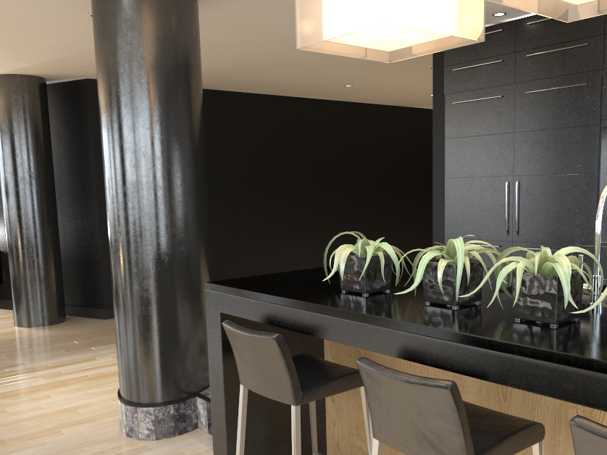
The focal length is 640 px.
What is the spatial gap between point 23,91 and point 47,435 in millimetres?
4401

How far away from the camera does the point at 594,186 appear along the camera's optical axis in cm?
460

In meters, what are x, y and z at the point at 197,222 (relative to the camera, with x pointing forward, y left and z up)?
(3.98, 0.65, 0.03)

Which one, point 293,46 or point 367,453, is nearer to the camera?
point 367,453

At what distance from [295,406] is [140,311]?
1.70 meters

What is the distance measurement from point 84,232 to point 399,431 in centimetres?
642

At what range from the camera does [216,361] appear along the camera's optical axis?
2823 mm

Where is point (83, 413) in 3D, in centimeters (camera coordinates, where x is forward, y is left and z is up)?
(430, 149, -126)

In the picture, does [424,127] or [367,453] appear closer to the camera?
[367,453]

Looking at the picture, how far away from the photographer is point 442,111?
5687 millimetres

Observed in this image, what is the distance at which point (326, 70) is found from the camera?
23.5 ft

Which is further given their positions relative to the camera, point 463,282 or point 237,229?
point 237,229

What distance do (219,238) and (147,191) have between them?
476cm

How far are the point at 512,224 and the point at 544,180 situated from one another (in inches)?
17.6

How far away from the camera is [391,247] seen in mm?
2376

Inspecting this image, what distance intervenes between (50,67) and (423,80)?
166 inches

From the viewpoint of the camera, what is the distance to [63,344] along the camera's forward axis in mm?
6326

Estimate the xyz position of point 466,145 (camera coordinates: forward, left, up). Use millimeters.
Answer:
(5477, -1395, 698)

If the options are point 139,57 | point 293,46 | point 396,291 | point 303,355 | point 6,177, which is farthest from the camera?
point 6,177

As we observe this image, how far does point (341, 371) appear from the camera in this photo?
2523 millimetres

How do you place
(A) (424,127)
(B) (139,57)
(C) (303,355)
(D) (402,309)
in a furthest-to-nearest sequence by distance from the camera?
1. (A) (424,127)
2. (B) (139,57)
3. (C) (303,355)
4. (D) (402,309)

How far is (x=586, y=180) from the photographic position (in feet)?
15.2

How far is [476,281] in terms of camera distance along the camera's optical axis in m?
2.14
